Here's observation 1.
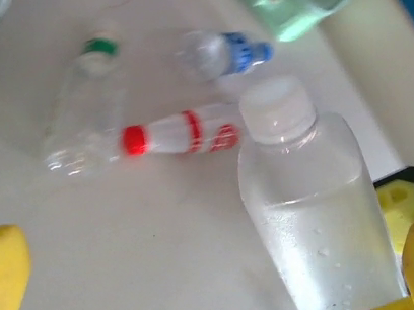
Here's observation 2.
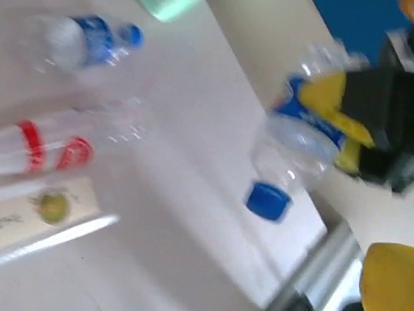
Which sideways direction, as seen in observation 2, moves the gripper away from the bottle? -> right
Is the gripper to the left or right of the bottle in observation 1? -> left
